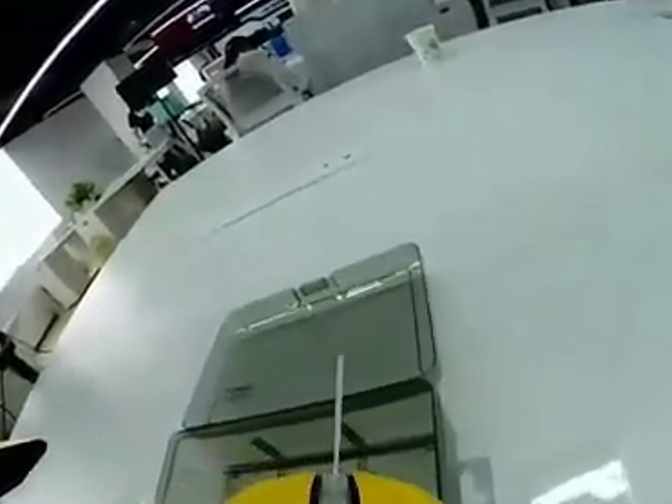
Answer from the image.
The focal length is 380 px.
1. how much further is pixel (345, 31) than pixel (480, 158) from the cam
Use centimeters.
About 70.3 centimeters
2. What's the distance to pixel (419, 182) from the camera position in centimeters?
About 38.1 centimeters
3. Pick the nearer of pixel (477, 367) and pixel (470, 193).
Pixel (477, 367)
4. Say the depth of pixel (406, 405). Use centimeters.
About 16.6 centimeters
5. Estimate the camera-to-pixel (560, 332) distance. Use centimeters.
About 18.3 centimeters
